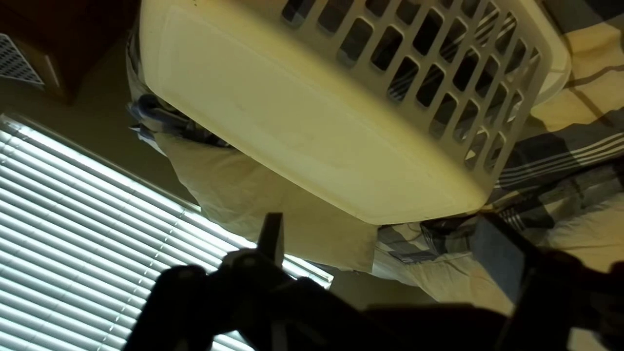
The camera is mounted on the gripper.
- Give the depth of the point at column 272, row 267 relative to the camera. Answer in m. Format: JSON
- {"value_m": 0.113}
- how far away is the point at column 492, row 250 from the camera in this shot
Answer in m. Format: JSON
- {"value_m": 0.147}
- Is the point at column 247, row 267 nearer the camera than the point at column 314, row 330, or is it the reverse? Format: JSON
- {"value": "point at column 314, row 330"}
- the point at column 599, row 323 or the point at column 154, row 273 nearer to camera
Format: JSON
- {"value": "point at column 599, row 323"}
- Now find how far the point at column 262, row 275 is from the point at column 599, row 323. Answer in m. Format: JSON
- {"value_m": 0.108}
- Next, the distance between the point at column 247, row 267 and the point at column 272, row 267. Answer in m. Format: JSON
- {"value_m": 0.008}
